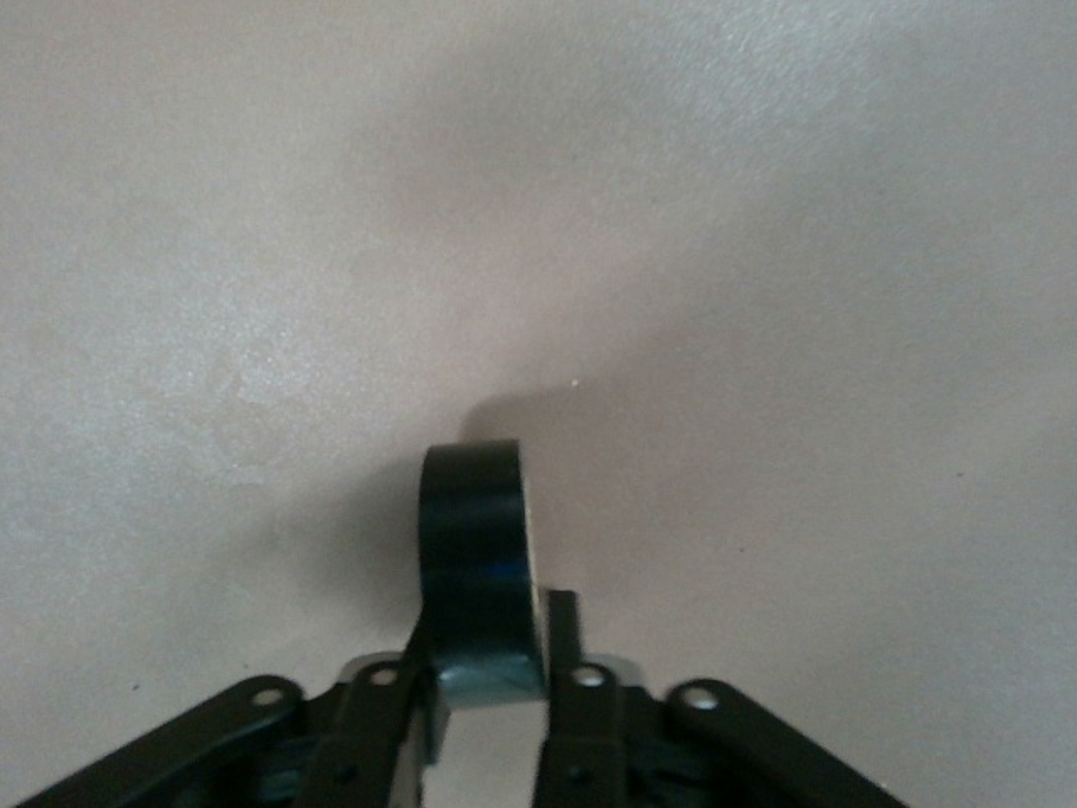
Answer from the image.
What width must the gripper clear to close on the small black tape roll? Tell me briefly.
Somewhere near 2.1 cm.
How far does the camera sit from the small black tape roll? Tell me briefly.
The camera is 12.3 cm from the small black tape roll.
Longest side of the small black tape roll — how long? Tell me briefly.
That's around 5.2 cm.
